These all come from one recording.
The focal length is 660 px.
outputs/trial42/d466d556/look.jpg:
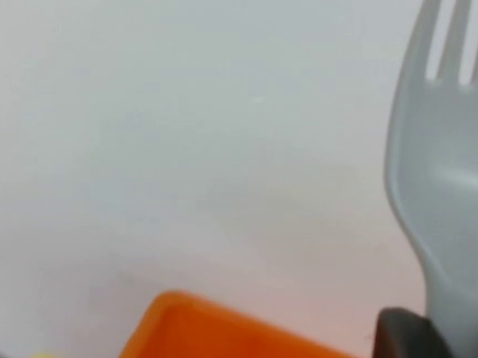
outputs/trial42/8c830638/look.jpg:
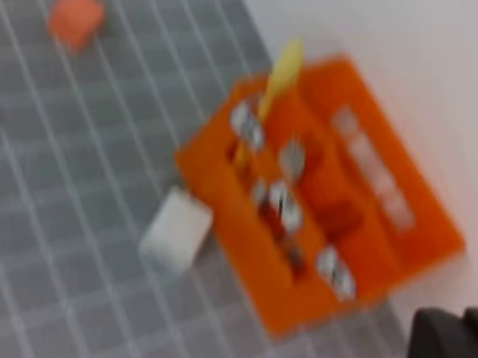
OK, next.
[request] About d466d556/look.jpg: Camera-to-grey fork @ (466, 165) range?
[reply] It's about 12.3 cm away.
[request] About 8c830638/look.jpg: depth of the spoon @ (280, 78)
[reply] Looks like 55.2 cm.
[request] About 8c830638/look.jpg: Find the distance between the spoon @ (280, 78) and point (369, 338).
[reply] I'd say 26.7 cm.
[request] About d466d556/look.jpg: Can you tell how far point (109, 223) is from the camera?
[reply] The camera is 29.8 cm from point (109, 223).
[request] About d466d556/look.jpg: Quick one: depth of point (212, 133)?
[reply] Looks like 25.9 cm.
